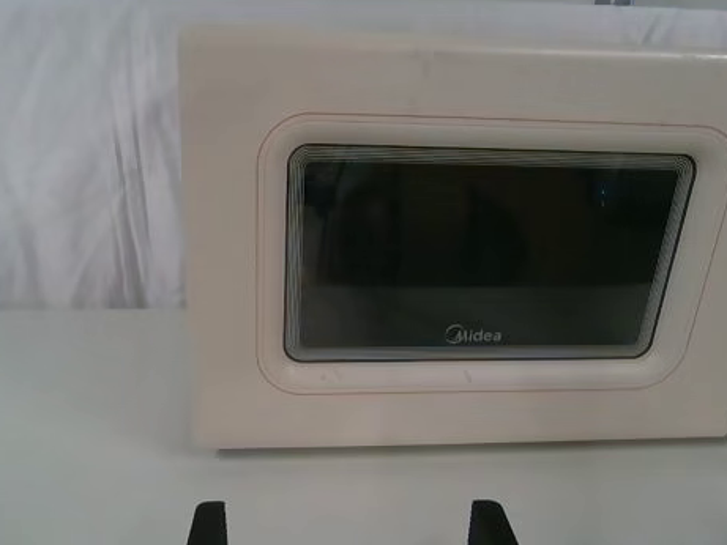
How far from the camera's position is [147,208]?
2.135 feet

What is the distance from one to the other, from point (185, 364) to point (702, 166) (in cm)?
39.1

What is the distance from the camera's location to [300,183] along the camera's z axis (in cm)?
32.9

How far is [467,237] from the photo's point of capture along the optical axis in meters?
0.360

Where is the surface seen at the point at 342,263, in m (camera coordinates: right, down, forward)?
(-0.012, -0.005, 0.352)

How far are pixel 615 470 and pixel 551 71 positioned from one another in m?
0.250

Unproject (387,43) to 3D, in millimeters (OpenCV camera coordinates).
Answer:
(11, -111, 311)

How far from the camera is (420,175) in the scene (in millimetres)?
341

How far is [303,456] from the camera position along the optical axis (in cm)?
40.0

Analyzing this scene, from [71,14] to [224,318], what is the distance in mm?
417

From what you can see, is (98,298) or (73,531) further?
(98,298)

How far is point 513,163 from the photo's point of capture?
1.136 feet

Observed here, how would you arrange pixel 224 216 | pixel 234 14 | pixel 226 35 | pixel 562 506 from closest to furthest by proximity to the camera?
pixel 226 35 < pixel 224 216 < pixel 562 506 < pixel 234 14

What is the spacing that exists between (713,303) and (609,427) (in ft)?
0.326

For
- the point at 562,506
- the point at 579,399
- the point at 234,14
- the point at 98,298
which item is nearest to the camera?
the point at 562,506

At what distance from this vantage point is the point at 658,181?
1.200 ft

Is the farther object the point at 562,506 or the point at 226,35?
the point at 562,506

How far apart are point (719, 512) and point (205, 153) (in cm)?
35.8

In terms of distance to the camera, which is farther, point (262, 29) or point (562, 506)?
point (562, 506)

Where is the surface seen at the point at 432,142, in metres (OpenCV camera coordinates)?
(0.035, -0.067, 0.332)

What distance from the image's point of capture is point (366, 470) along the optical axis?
0.392 metres

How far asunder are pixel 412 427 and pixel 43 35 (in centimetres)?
50.9

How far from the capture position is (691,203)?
37.1cm
